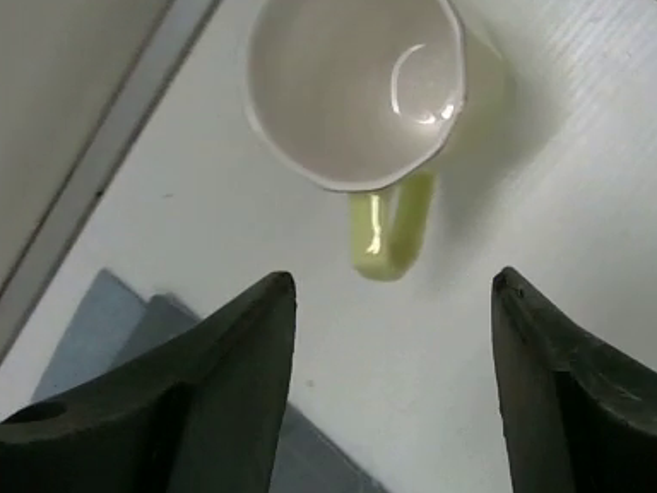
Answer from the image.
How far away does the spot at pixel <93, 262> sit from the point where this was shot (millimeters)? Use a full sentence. The camera is separated from the spot at pixel <93, 262> by 444 mm.
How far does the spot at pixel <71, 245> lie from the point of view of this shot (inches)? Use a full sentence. The range from the camera to the spot at pixel <71, 245> is 17.9 in.
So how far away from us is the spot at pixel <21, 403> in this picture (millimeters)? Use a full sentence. Relative to the camera, the spot at pixel <21, 403> sits at a depth of 489 mm.
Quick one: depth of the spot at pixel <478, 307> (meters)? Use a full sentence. From where the picture was taken, the spot at pixel <478, 307> is about 0.339 m away.
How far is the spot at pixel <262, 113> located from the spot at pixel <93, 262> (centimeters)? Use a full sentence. Taking depth into account, the spot at pixel <262, 113> and the spot at pixel <93, 262> are 24.6 cm apart.
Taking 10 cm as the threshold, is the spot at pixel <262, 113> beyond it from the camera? Yep
